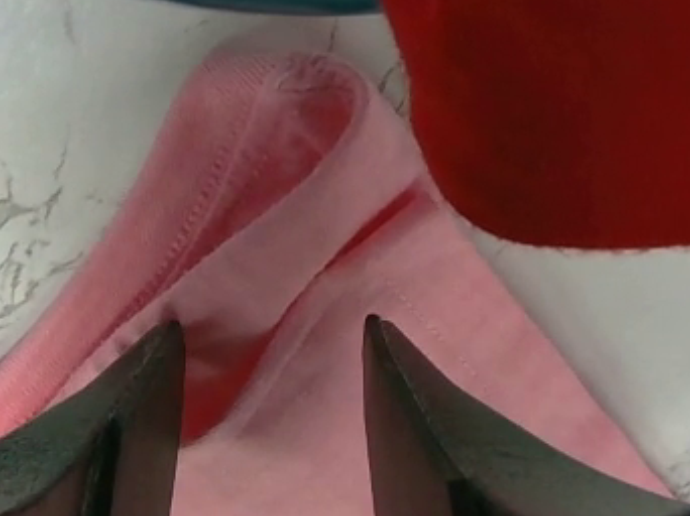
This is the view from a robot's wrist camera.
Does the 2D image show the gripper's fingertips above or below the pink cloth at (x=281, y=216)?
below
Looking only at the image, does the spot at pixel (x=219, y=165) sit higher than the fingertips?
yes
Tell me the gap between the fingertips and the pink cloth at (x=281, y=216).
0.029 m
